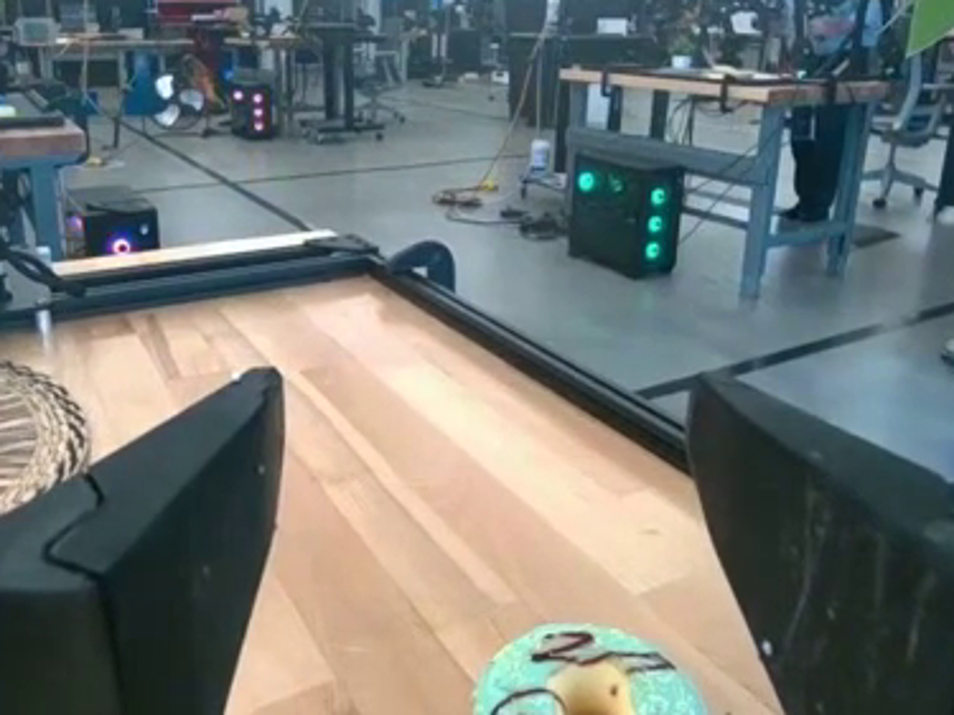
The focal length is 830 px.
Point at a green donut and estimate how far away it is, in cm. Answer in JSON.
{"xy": [578, 680], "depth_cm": 29.5}
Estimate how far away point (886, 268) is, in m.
4.007
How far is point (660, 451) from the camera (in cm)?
50.2
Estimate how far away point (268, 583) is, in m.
0.390
